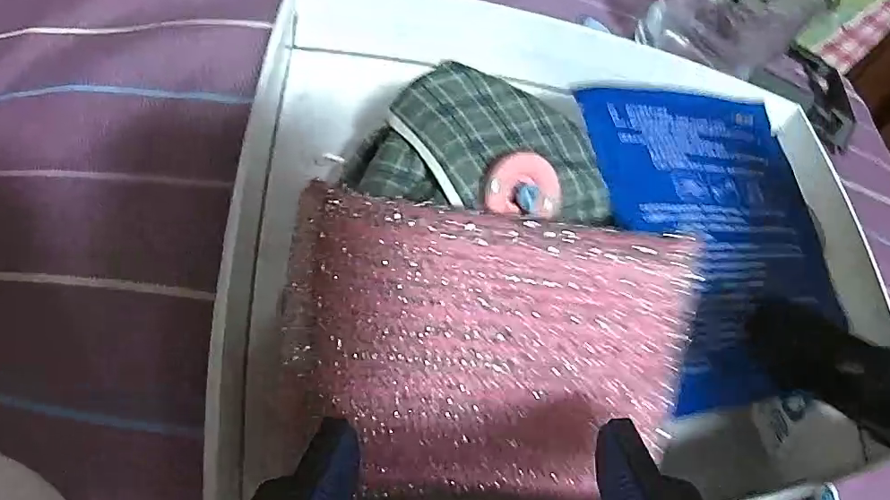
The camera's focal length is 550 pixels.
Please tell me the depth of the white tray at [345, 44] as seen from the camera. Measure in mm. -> around 214 mm
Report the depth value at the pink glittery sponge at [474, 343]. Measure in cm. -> around 13.1 cm
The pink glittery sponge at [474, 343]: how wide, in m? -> around 0.068 m
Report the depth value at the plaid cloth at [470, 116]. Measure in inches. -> around 6.2 in
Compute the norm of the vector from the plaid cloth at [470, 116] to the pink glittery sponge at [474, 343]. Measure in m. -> around 0.070 m
